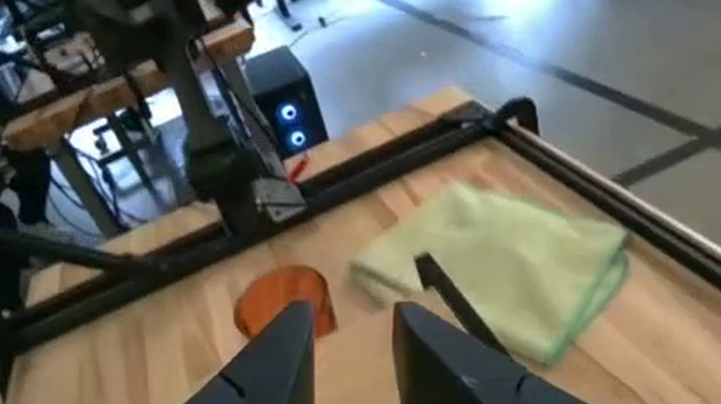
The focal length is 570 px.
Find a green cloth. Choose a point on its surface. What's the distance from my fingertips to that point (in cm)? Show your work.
Where the fingertips would meet: at (368, 327), depth: about 10.9 cm
Green cloth: at (498, 272), depth: about 59.1 cm
Ahead = object depth - fingertip depth = 59.1 - 10.9 = 48.2 cm
Right of the fingertips: about 18.3 cm
Down from the fingertips: about 2.5 cm
Total distance = sqrt(ahead^2 + right^2 + down^2) = sqrt(48.2^2 + 18.3^2 + 2.5^2) = 51.6 cm
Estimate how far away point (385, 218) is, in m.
0.75
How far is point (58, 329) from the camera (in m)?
0.76
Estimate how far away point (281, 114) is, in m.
2.45
